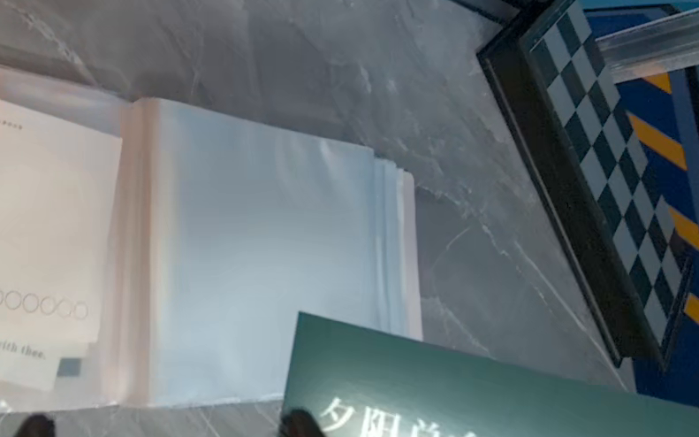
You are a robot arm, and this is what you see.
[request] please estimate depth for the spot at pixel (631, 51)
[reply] That's 80.5 centimeters.
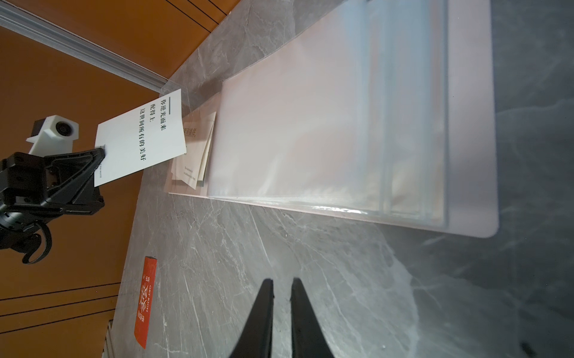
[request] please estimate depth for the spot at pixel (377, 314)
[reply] That's 11.9 centimeters.
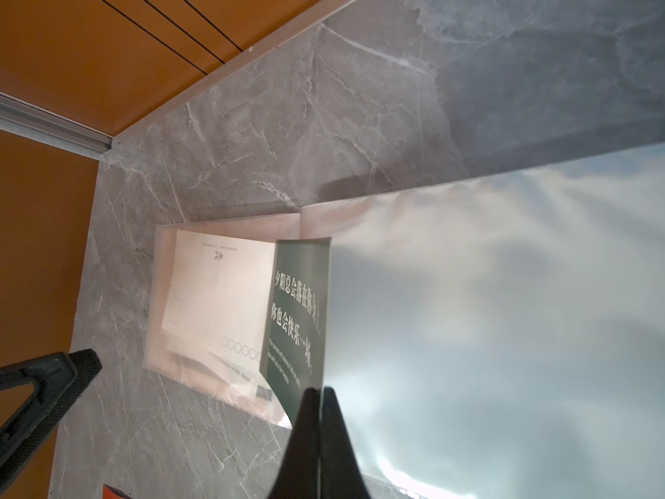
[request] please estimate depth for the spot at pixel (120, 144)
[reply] That's 45.7 centimeters.
